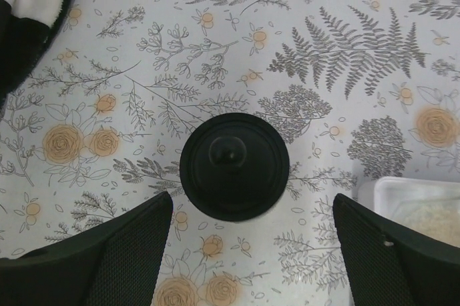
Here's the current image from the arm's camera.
Operator: left/right distance from the fingertips to the black lid
Robot: Left 0.8 cm
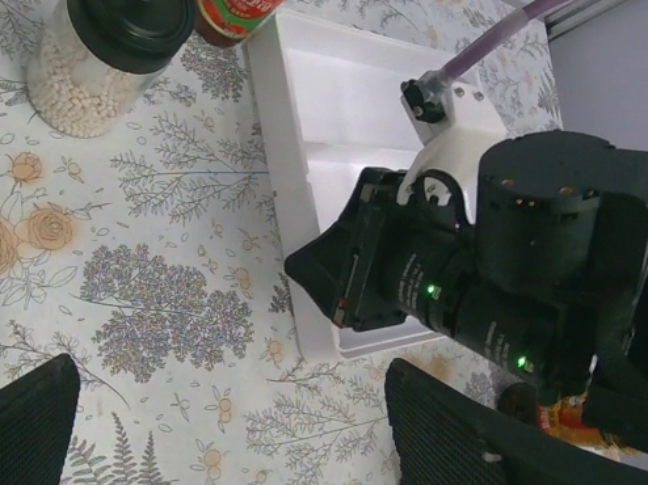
Operator: left/right distance from the fingertips to the white compartmented tray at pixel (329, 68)
Robot: Right 8.2 cm
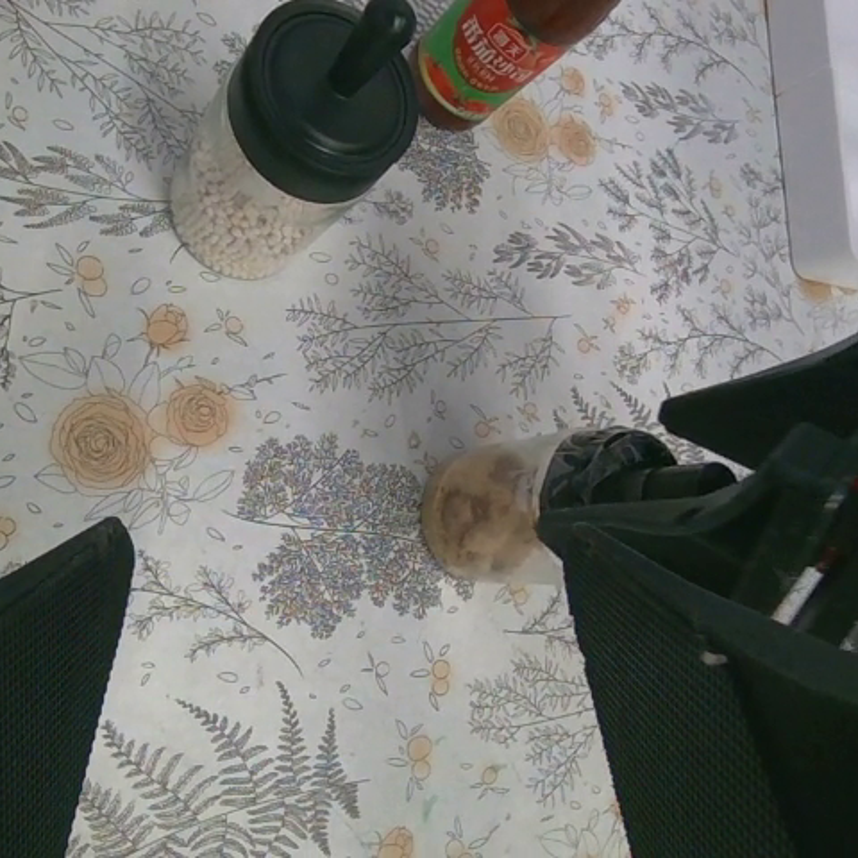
Operator: left/right distance from the fingertips to the black-lidded jar at pixel (308, 126)
Robot: Left 1.5 cm
